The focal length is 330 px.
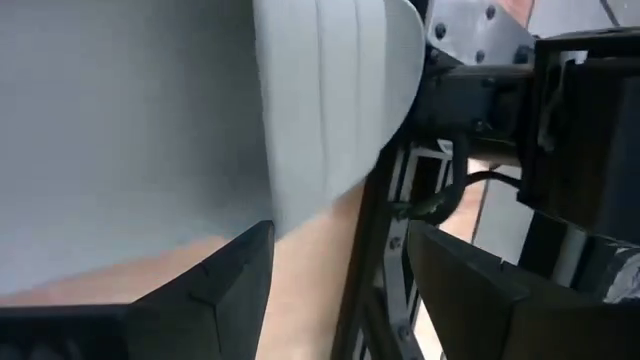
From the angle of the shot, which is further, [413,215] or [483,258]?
[413,215]

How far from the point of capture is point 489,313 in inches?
2.65

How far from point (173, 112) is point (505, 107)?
0.152 metres

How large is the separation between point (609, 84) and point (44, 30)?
18.6cm

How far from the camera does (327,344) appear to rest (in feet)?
0.730

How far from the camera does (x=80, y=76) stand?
111 millimetres

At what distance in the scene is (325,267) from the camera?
204 millimetres

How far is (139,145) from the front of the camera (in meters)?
0.127

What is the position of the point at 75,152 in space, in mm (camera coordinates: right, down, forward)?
(-86, -9, 115)

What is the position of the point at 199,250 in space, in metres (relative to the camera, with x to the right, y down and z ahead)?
(-0.055, 0.033, 0.151)

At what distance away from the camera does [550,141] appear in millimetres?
139

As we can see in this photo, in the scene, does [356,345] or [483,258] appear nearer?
[483,258]

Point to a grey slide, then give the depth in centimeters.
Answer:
[200, 120], 13.7 centimeters

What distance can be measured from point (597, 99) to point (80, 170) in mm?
187

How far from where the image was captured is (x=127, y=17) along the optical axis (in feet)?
0.378

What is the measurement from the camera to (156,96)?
12.6 centimetres

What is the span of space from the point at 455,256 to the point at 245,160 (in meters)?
0.103

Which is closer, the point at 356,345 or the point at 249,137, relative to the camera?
the point at 249,137
